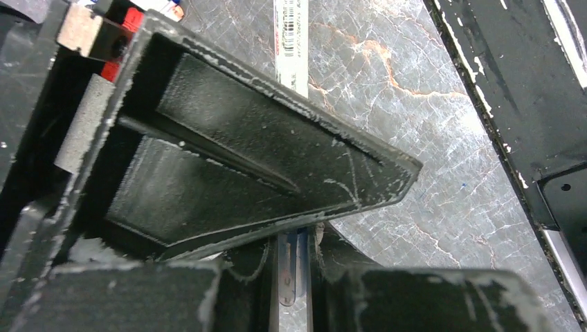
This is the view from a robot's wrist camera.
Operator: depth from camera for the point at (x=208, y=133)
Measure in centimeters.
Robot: Measured from the camera, the point at (x=208, y=133) is 8 centimeters away.
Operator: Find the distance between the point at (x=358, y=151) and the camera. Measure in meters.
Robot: Looking through the camera, the point at (x=358, y=151) is about 0.09 meters away.
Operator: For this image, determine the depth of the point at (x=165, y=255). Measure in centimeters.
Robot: The camera is separated from the point at (x=165, y=255) by 8 centimeters.
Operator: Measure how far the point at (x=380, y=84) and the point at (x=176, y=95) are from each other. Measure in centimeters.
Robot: The distance of the point at (x=380, y=84) from the point at (x=176, y=95) is about 23 centimeters.
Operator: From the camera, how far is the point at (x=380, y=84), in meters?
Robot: The camera is separated from the point at (x=380, y=84) by 0.27 meters.
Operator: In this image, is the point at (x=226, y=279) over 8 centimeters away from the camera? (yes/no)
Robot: No
